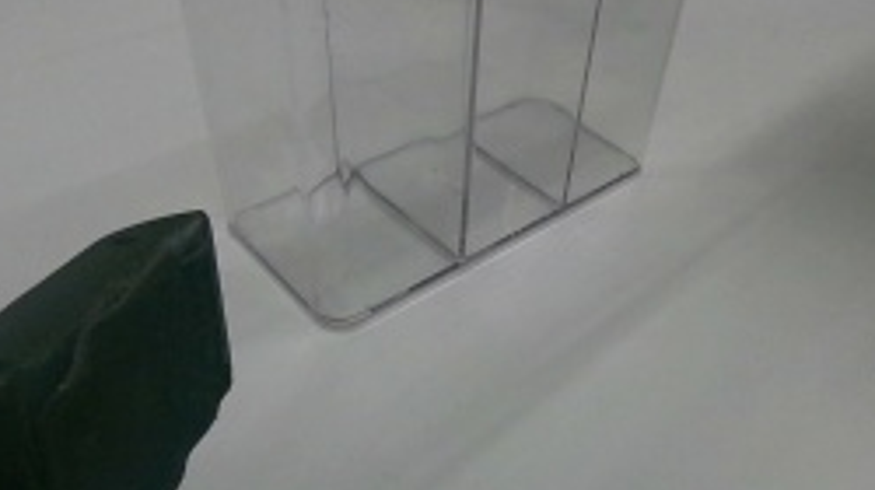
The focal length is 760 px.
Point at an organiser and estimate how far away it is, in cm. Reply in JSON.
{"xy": [432, 5], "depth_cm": 15.4}
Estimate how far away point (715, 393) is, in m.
0.191
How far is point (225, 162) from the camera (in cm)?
19.6
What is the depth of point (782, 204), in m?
0.253
